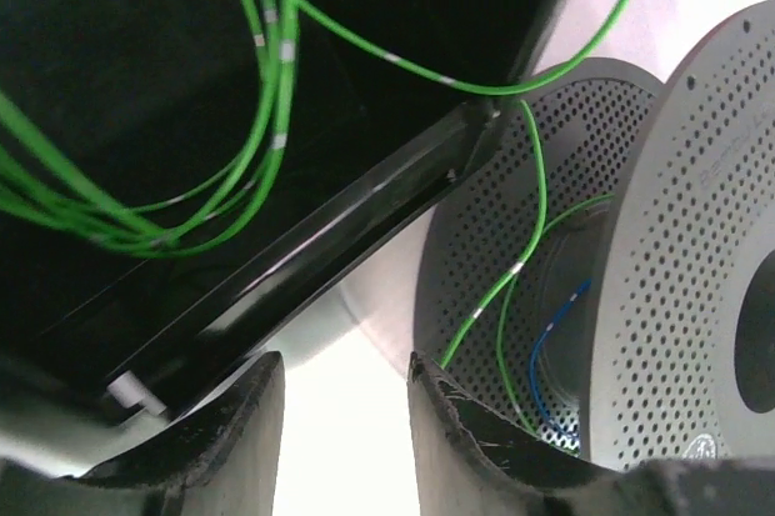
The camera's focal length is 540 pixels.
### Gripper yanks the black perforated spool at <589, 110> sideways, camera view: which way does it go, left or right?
Left.

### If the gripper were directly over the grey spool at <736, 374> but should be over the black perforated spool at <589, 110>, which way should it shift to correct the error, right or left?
Left.

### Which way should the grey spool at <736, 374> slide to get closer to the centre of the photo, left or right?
Left.

